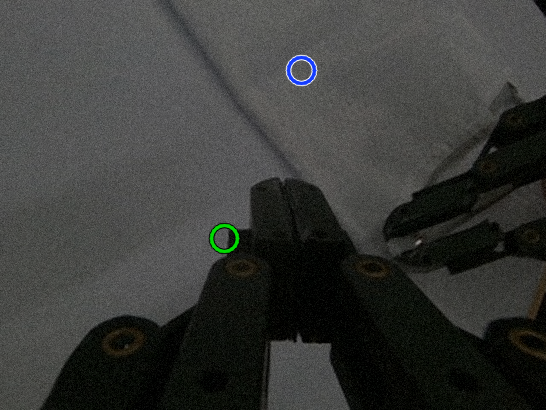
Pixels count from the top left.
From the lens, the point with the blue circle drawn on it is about 208mm away.
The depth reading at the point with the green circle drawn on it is 157mm.
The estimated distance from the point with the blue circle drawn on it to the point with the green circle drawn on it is 109mm.
